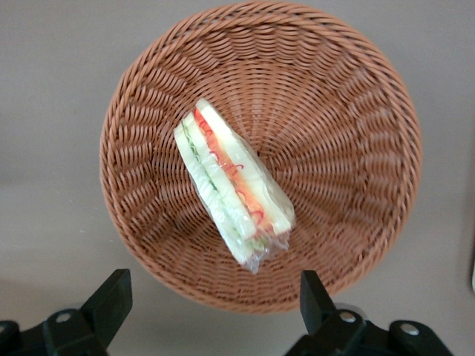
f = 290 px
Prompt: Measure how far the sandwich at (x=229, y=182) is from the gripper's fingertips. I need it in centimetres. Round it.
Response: 8 centimetres

